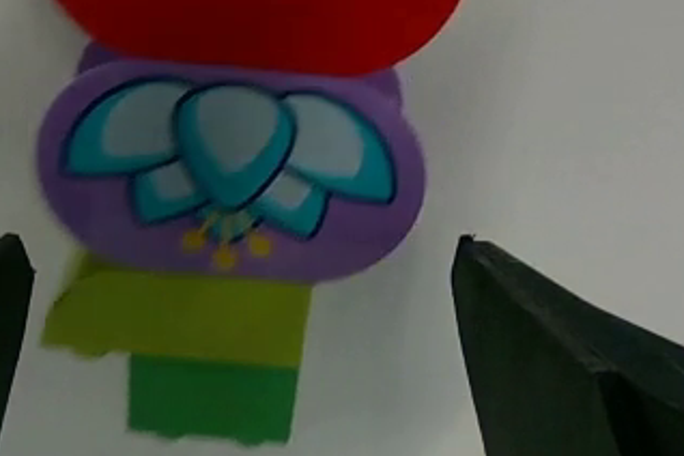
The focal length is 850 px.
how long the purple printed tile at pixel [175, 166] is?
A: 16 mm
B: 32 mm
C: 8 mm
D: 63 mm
D: 63 mm
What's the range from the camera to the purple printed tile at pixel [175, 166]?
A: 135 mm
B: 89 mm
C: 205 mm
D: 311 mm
A: 135 mm
